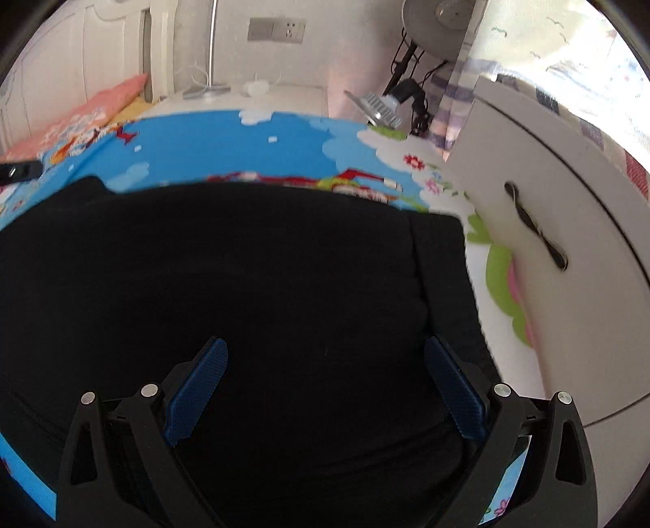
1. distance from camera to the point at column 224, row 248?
12.6 cm
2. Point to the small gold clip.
I don't see a small gold clip.
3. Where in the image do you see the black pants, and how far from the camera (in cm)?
column 244, row 284, 12.0 cm
